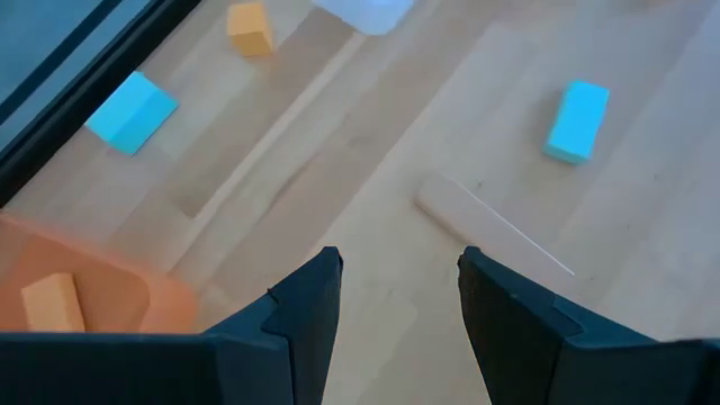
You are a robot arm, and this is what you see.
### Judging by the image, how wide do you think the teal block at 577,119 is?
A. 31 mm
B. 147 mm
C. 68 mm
A

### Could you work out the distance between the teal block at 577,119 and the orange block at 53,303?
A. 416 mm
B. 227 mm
A

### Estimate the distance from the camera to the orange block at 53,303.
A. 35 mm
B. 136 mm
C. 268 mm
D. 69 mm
C

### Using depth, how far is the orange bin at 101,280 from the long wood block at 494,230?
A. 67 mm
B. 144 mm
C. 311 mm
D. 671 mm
C

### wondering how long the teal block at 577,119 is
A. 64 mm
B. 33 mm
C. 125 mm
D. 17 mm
A

